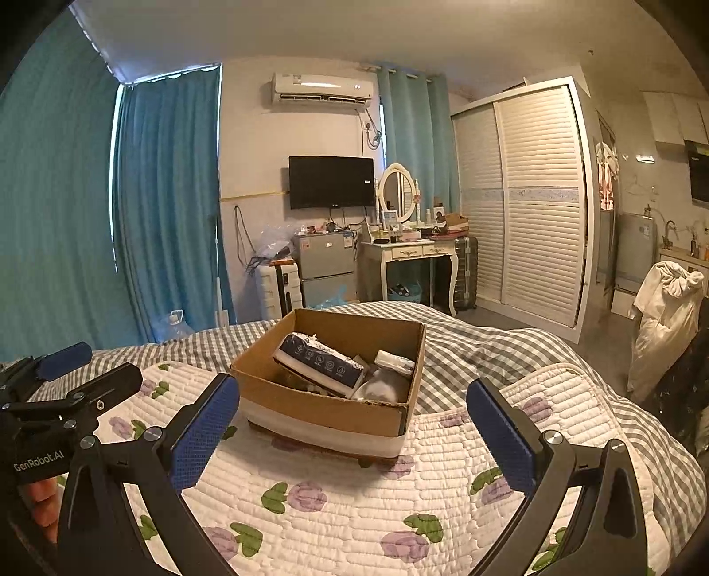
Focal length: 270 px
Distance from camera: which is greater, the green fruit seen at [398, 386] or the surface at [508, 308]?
not in frame
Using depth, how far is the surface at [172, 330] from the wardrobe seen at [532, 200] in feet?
approx. 9.1 ft
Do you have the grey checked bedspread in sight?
yes
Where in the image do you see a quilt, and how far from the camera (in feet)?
[355, 510], 0.7 ft
